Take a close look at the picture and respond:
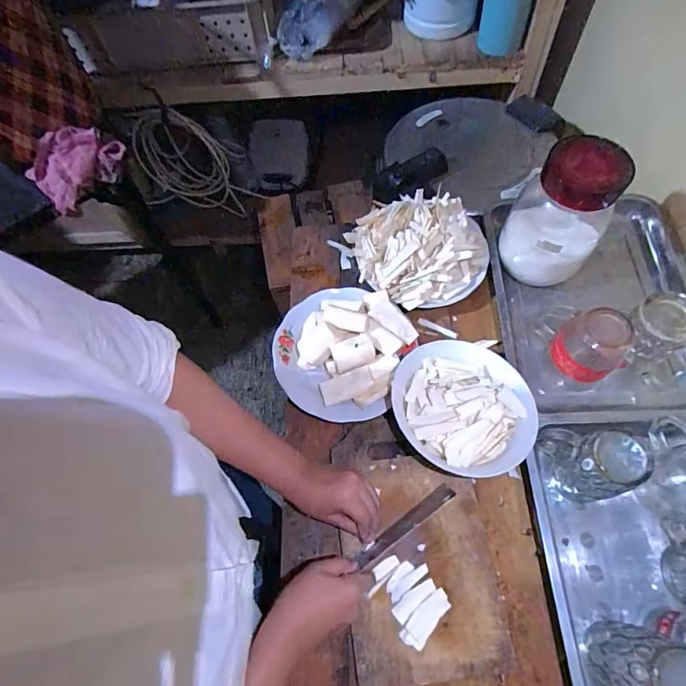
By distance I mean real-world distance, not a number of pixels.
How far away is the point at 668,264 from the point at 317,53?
0.904 metres

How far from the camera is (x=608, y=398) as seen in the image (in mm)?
608

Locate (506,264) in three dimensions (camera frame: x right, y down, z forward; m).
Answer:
(0.262, -0.125, 0.692)

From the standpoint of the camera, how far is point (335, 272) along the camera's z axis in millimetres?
745

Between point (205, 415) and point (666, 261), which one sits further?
point (666, 261)

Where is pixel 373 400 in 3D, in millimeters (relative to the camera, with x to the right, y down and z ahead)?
(42, 78, 586)

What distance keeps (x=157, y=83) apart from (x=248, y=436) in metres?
1.172

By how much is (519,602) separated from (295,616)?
279 millimetres

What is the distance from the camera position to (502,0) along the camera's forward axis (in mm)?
943

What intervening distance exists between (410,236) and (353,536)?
0.432 m

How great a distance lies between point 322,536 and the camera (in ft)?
1.857

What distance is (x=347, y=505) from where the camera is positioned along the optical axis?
1.615ft

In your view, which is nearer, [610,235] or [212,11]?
[610,235]

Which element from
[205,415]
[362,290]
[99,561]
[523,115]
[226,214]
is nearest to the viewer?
[99,561]

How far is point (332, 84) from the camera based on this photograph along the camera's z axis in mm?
1084

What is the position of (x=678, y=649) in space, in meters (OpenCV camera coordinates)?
(0.307, 0.280, 0.394)

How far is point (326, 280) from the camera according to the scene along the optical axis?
0.739 m

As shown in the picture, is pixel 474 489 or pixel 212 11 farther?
pixel 212 11

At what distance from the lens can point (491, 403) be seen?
0.554 m

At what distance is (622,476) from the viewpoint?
1.569ft

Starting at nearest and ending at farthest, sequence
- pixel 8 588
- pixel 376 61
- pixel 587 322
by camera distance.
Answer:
pixel 8 588, pixel 587 322, pixel 376 61

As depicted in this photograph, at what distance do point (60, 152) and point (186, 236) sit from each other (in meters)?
0.758

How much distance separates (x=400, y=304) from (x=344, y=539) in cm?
33.8
